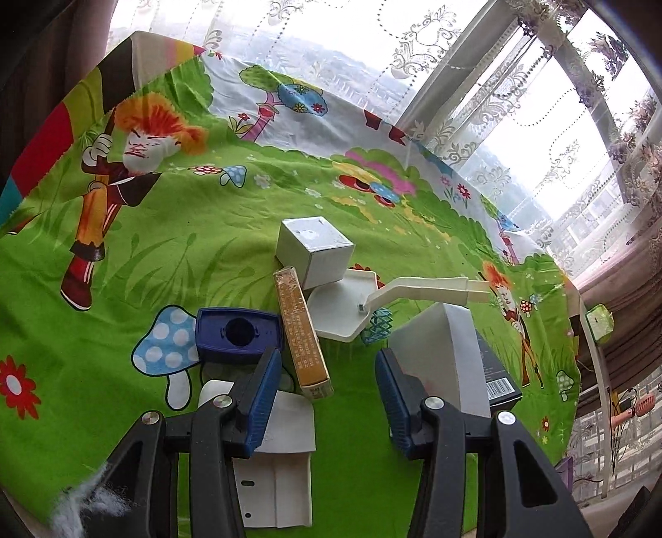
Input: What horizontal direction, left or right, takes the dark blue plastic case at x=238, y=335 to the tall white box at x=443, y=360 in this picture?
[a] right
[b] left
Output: a
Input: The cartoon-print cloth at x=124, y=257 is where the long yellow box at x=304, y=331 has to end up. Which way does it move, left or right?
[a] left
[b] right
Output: a
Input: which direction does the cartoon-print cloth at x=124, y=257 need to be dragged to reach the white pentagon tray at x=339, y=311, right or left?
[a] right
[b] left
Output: a
